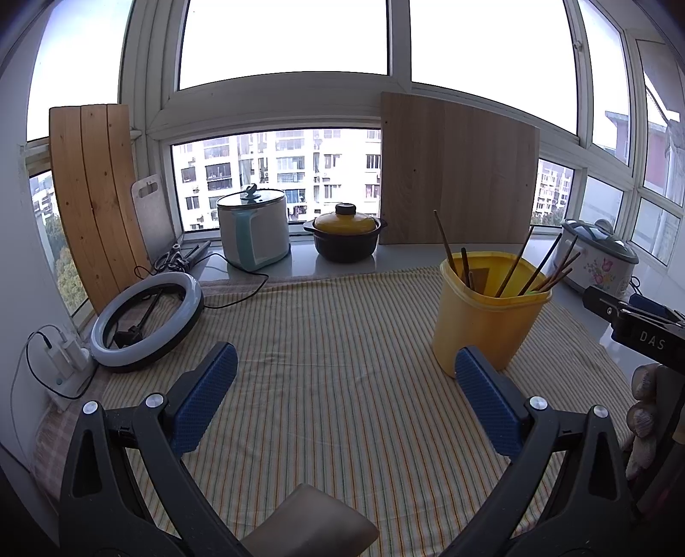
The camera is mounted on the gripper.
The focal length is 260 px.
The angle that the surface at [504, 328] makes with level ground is 84 deg.
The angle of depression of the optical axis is 31 deg.
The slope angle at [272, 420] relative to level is 0 deg.
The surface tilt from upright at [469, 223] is 4 deg.
